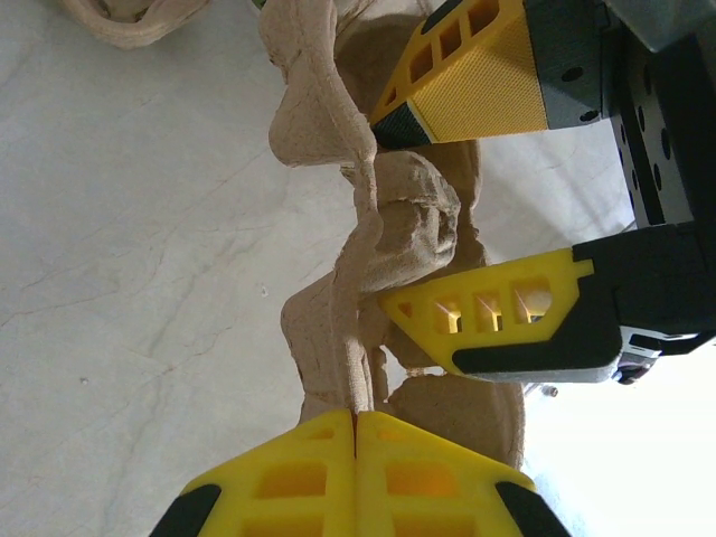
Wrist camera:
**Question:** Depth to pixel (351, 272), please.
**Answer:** 4.0 in, roughly.

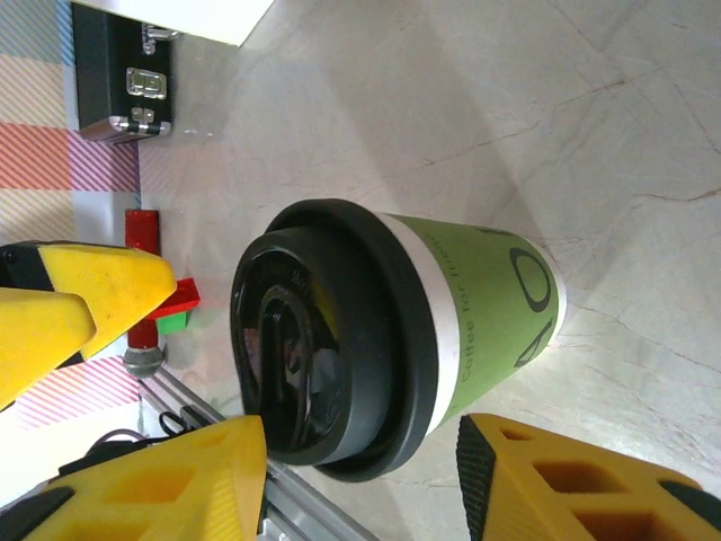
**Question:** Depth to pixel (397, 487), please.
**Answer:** 11.4 in, roughly.

